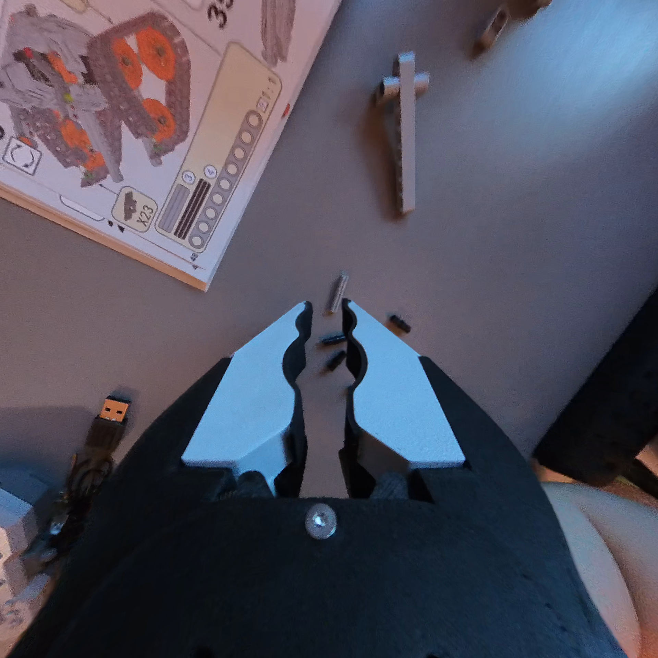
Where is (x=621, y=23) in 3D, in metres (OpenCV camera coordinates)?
(0.170, -0.178, 0.161)

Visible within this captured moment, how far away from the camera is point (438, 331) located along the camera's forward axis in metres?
0.200

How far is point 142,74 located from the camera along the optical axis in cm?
11.9

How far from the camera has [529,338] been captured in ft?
0.724

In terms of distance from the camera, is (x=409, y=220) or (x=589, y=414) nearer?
(x=409, y=220)

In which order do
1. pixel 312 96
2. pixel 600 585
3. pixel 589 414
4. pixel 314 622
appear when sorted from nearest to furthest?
pixel 314 622, pixel 312 96, pixel 600 585, pixel 589 414

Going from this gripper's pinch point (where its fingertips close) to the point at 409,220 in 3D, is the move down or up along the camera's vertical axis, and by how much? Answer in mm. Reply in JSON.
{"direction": "up", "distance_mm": 52}

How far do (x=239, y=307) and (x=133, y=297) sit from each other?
55 mm

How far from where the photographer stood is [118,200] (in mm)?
133

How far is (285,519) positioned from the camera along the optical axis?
50mm

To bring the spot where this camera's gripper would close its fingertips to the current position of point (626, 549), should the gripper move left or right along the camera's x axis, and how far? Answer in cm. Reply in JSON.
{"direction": "right", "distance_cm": 22.0}

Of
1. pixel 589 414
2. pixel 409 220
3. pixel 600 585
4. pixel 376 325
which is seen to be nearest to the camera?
pixel 376 325

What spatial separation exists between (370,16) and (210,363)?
0.200 m

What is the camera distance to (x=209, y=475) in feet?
0.202

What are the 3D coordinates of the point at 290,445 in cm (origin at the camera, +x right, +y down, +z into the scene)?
(-1.0, 3.0, 7.2)

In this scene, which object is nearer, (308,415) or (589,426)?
(308,415)

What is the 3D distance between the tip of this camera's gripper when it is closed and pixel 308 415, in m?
0.090

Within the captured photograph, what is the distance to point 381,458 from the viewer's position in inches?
2.65

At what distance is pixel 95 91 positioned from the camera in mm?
119

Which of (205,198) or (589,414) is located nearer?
(205,198)

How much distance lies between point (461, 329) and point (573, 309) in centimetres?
10.1

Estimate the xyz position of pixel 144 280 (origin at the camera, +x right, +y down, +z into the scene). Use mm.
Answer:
(-99, -26, 148)

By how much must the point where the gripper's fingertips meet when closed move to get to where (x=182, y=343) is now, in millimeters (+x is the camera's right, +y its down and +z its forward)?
(-86, 23, 10)

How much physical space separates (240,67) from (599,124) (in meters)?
0.220

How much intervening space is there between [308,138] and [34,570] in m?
0.288

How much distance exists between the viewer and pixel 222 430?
7.1 centimetres

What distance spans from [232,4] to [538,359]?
289mm
